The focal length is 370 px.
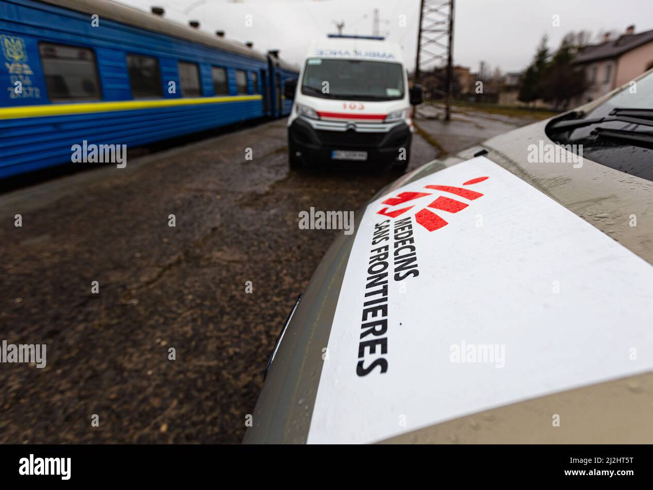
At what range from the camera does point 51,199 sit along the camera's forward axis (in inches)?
198

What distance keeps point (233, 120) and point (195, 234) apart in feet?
31.9

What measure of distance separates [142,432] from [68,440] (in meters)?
0.31

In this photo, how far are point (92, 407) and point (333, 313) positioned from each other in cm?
150

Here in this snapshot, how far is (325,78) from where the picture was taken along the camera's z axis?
6.39 metres

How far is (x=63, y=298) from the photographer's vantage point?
2.73m

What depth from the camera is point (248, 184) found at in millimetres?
6088

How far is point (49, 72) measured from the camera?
5.72 meters

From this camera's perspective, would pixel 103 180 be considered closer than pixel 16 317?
No

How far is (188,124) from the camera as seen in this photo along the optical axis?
974 centimetres

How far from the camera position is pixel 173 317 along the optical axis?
8.33ft

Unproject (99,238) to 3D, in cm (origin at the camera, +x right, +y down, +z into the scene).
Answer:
(-236, -7, 381)

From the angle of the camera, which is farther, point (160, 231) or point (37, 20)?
point (37, 20)

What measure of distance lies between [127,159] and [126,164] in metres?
0.60

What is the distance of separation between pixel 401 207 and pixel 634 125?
3.23ft

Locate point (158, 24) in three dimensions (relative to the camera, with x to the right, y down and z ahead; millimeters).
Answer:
(-3738, -4890, 8121)

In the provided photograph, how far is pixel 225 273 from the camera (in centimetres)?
315

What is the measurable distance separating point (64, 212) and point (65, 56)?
3185 mm

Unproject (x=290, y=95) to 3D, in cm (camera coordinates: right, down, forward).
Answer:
(-66, -275, 673)

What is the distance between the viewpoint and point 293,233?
4.07 meters
